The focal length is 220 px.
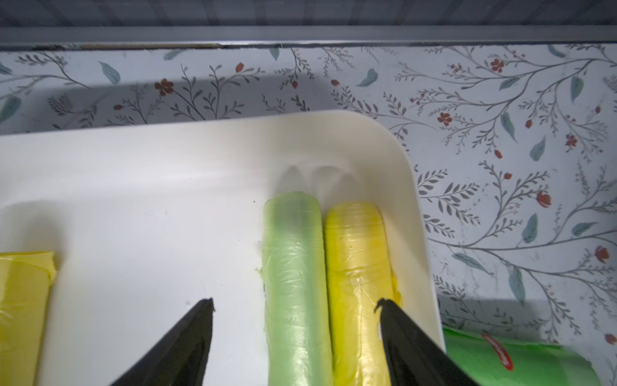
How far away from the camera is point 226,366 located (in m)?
0.18

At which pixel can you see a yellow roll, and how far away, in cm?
(357, 261), 15.9 cm

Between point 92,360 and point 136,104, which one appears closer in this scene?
point 92,360

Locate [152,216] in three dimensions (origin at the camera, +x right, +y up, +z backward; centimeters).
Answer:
(-13.3, -2.3, -19.7)

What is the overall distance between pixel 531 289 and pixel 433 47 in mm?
256

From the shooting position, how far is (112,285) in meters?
0.19

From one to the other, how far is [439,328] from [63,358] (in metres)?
0.29

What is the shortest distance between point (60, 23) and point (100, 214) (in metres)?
0.21

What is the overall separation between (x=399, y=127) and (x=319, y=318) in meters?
0.19

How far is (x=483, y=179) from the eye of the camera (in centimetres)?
22.6

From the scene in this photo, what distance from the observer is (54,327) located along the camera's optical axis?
18.0 centimetres

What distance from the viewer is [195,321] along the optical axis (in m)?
0.08

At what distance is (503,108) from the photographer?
0.24 m

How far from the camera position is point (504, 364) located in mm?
165

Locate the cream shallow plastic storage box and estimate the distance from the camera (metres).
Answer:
[150, 187], 0.200 metres

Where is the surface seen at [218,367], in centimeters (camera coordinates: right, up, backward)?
(-6.8, -14.0, -18.3)

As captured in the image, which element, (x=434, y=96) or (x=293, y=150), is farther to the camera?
(x=434, y=96)

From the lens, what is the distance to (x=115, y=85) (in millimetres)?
218

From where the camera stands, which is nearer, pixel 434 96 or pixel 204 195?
pixel 204 195
